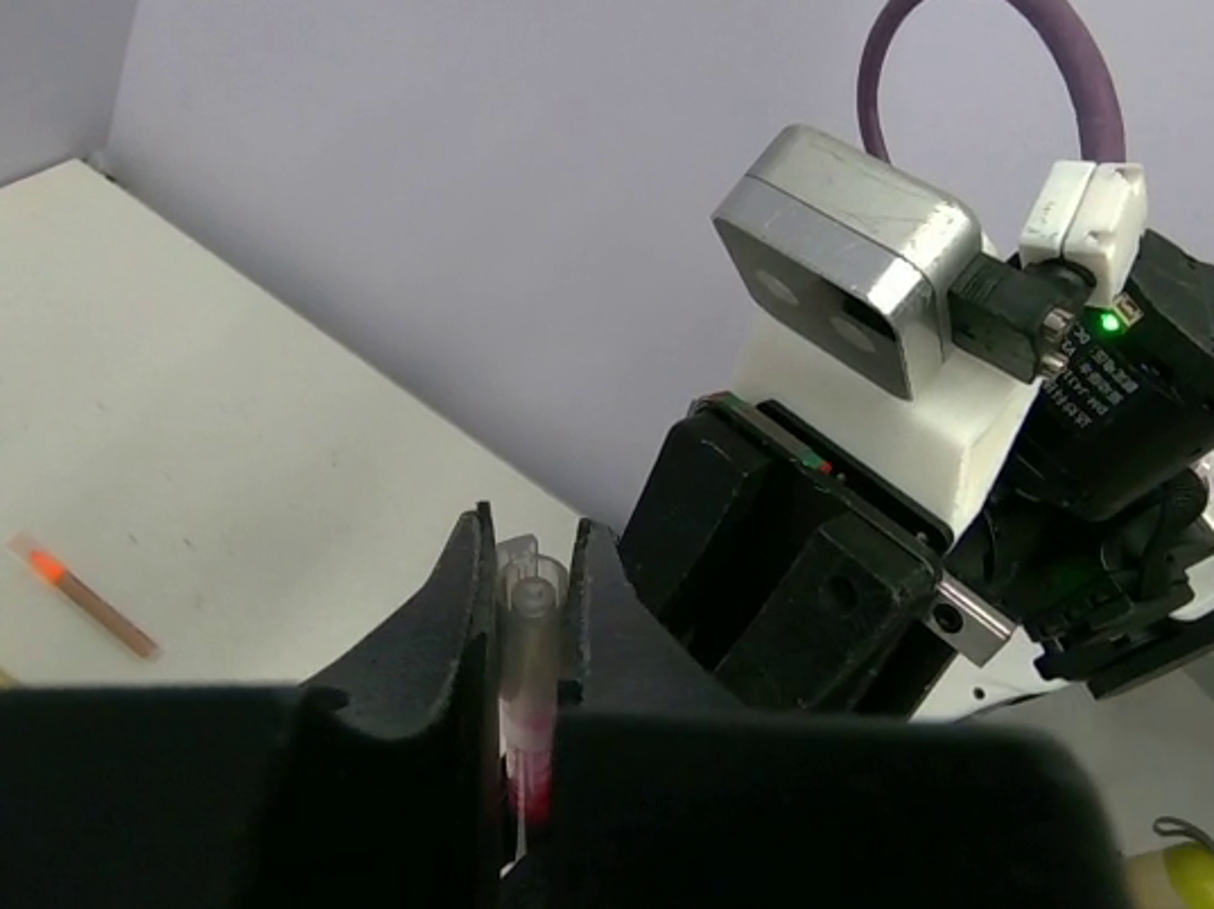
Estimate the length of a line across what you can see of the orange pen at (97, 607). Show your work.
Physical size ≈ 12.0 cm
Opposite edges: (14, 538), (155, 655)
Apparent size = √((155 - 14)² + (655 - 538)²) = 183 px
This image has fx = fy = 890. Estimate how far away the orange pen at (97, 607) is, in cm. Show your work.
Distance from the camera = focal length × physical size / apparent size = 890 × 12.0 / 183 = 58.4 cm
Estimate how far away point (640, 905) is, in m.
0.030
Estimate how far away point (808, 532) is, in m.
0.178
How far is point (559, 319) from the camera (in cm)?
81.1
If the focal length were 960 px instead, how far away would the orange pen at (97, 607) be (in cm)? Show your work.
Distance from the camera = focal length × physical size / apparent size = 960 × 12.0 / 183 = 63.0 cm
